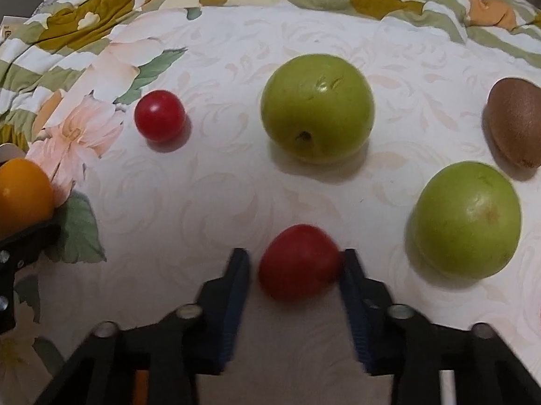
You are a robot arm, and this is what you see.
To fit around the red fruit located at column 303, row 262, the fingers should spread 0.034 m.
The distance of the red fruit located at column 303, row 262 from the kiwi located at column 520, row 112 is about 0.146 m.
